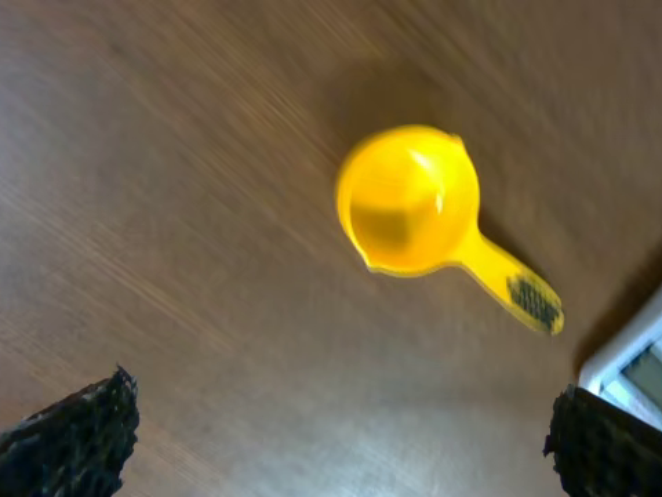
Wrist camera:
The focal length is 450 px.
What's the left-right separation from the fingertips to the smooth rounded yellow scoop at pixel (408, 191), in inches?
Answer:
1.1 inches right
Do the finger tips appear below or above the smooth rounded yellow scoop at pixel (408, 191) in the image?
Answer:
below
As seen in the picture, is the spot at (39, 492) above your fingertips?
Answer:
no
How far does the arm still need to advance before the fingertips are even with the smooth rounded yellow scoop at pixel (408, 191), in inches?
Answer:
about 5.6 inches
